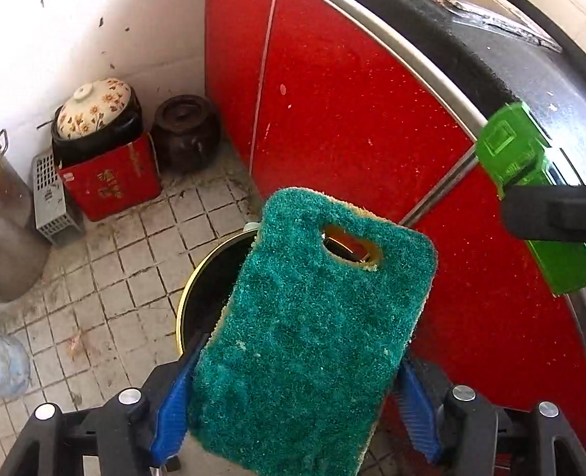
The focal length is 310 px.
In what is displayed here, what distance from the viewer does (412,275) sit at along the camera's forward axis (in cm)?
9.5

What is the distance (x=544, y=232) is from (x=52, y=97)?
102.1 centimetres

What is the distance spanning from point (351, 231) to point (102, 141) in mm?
743

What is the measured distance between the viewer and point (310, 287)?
9.4 centimetres

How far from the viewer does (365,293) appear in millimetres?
93

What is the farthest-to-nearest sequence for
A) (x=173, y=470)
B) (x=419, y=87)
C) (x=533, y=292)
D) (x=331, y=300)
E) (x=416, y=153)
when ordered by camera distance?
(x=173, y=470)
(x=416, y=153)
(x=419, y=87)
(x=533, y=292)
(x=331, y=300)

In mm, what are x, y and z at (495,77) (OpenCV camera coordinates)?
(131, -107, 151)

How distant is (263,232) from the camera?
0.329ft

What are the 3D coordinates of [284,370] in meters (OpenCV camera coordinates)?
(-0.003, 0.039, 0.085)

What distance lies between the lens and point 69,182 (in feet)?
2.108

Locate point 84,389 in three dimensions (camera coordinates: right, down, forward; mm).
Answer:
(-563, 398, 626)

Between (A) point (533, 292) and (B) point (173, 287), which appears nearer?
(A) point (533, 292)

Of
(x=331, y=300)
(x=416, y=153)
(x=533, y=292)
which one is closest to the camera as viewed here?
(x=331, y=300)

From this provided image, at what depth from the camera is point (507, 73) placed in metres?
0.159

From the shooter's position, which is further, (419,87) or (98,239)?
(98,239)

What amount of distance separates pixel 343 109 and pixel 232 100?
0.469 meters

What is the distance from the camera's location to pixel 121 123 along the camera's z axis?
0.634 m

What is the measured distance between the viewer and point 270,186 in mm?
725

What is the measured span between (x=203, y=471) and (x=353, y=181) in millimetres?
754

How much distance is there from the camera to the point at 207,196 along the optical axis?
93.5 cm

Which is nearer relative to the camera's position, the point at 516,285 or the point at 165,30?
the point at 516,285

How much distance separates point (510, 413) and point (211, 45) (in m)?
0.927

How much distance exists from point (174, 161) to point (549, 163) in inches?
36.24
